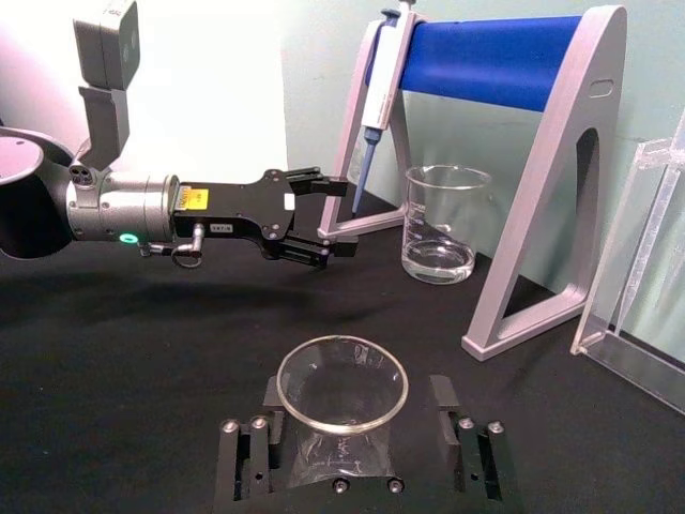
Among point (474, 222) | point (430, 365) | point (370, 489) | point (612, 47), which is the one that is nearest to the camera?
point (370, 489)

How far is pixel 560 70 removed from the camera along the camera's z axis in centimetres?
30.1

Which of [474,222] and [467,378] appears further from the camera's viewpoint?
[474,222]

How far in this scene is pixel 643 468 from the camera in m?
0.274

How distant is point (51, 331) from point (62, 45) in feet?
2.212

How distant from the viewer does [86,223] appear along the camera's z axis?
31.9 cm

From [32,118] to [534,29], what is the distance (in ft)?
3.038

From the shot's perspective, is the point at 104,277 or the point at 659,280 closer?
the point at 659,280

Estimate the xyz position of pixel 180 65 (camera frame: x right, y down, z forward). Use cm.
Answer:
(-34.4, -41.2, 90.1)

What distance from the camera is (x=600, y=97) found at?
30.6cm

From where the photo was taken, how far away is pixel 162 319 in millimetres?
421

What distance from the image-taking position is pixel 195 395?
330 mm

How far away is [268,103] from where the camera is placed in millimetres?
1013

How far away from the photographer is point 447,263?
0.475m

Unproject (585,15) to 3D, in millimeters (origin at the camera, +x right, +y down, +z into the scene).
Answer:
(171, -168, 290)

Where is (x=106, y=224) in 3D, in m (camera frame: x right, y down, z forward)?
(-0.180, -0.025, 0.322)

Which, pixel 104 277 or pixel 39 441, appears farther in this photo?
pixel 104 277

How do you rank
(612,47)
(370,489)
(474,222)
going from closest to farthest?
1. (370,489)
2. (612,47)
3. (474,222)

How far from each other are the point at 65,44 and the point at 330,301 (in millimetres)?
778

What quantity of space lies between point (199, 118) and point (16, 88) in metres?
0.340

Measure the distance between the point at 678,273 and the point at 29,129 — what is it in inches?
42.26

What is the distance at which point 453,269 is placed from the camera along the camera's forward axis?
478 mm

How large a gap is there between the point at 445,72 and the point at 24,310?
0.496 metres
